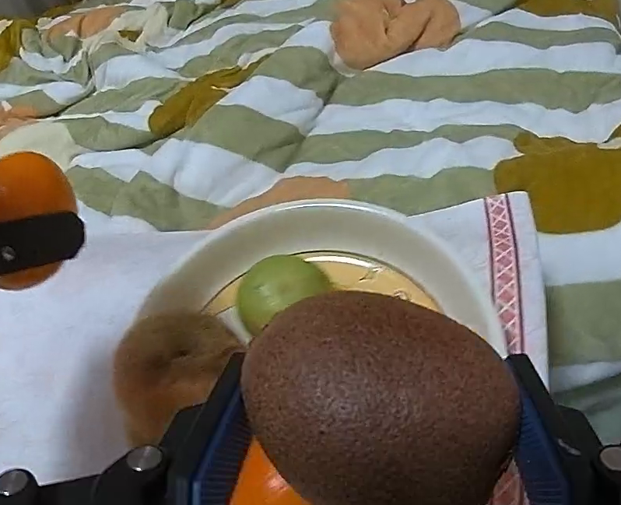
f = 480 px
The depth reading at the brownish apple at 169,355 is 0.202 m.
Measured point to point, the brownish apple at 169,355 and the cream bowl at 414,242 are 0.139 m apart.
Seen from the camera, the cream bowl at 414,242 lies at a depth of 0.254 m.
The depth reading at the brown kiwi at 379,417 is 0.081 m.
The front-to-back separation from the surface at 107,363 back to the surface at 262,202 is 0.264 m.
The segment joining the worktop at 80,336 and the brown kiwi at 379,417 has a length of 0.287 m.
